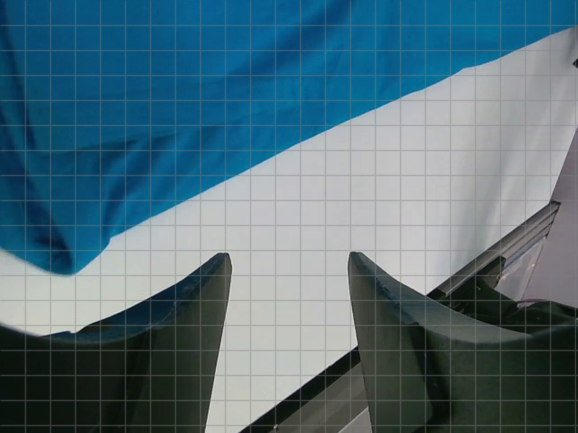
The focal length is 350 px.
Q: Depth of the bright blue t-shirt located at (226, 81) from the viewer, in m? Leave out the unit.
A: 0.188
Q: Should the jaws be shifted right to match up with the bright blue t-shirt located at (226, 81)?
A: no
